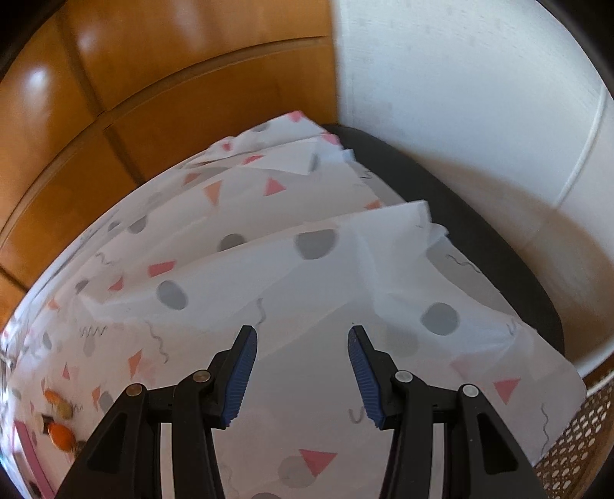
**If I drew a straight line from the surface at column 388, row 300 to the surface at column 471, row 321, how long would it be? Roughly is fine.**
~0.07 m

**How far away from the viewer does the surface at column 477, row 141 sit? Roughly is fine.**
~0.21 m

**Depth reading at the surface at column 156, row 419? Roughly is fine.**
~0.06 m

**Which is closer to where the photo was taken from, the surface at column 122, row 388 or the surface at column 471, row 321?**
The surface at column 471, row 321

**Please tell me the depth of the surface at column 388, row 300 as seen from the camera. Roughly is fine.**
~0.17 m

